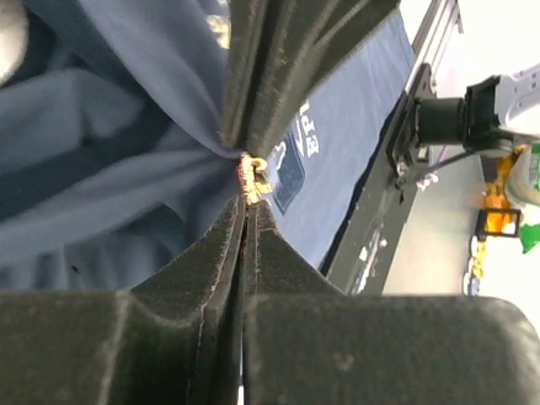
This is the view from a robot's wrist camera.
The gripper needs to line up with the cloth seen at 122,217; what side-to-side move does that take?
4.4 centimetres to the left.
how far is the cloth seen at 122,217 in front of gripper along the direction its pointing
~0.7 centimetres.
